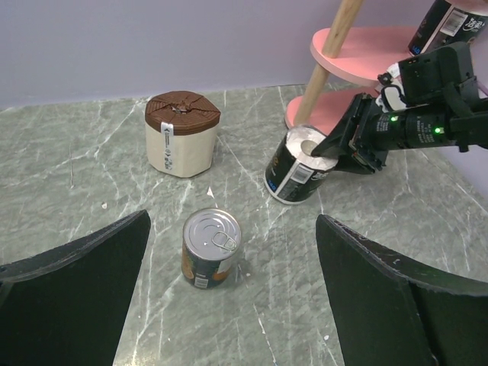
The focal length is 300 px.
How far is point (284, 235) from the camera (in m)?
0.514
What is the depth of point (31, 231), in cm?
43.9
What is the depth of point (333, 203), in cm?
57.6
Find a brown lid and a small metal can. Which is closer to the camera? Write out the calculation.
Brown lid: pixel (188, 110), depth ≈ 48.9 cm
Small metal can: pixel (210, 230), depth ≈ 37.4 cm
Depths: 37.4 < 48.9
Closer to the camera: small metal can
